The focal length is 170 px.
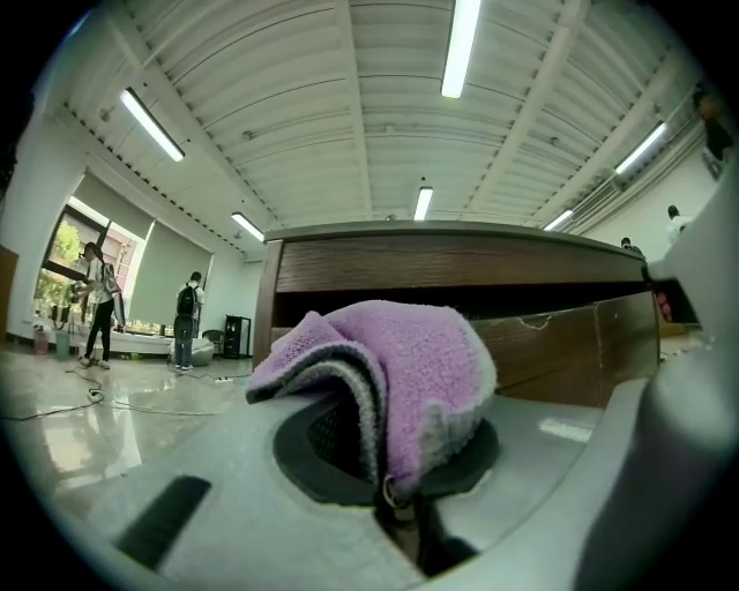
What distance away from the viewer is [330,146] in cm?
182.2

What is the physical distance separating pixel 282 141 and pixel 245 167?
0.766 m

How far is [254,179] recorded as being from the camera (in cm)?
212.2

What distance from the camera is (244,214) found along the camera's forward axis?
276.5 centimetres

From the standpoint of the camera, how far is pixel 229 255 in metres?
3.748

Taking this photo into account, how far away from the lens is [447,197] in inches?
109.69

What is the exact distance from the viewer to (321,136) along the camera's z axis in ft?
5.495

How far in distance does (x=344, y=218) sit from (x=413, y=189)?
4.790ft

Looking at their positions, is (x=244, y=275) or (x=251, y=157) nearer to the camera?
(x=251, y=157)

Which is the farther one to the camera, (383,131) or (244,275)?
(244,275)

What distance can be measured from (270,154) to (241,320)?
389.0 centimetres

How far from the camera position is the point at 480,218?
328.9 centimetres

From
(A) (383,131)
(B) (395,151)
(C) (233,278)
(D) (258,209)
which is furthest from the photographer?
(C) (233,278)

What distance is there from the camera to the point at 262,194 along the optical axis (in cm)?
244.9

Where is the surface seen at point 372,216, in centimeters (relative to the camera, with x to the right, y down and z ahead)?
(-4.5, -138.6, 310.1)

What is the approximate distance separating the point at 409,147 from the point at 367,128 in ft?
1.932

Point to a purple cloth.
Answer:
(404, 371)

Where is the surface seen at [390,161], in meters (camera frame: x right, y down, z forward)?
(0.223, -1.807, 2.094)
